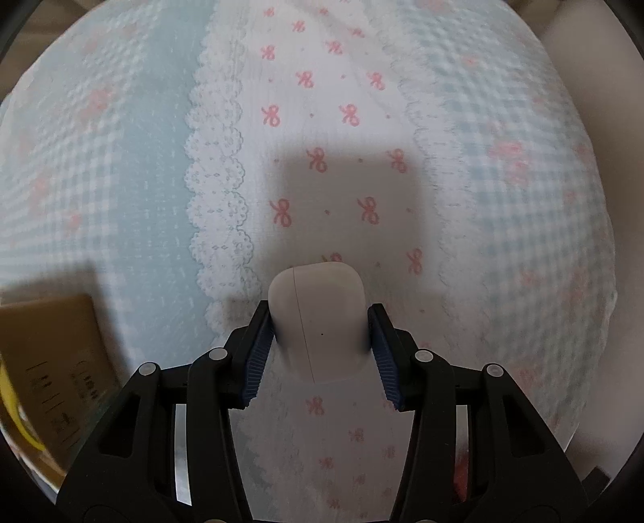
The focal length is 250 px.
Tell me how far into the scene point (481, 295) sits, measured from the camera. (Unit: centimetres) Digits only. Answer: 15.3
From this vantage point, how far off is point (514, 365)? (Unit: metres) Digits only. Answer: 0.155
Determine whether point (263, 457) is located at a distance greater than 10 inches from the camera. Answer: nope
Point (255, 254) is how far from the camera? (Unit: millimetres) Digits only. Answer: 140
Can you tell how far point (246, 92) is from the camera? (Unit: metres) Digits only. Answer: 0.143
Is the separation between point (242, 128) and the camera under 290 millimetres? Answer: yep
